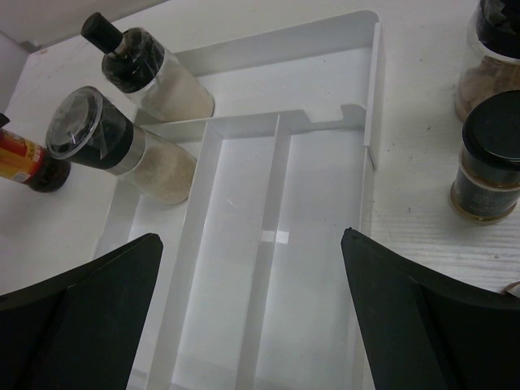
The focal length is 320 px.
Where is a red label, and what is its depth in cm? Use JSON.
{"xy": [24, 162], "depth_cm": 41.6}
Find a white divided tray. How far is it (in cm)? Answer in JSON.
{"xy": [325, 268], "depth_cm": 26.0}
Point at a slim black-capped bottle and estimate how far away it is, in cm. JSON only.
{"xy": [146, 69], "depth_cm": 28.9}
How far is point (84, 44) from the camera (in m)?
0.574
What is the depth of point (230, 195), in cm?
32.2
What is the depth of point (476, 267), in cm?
21.9
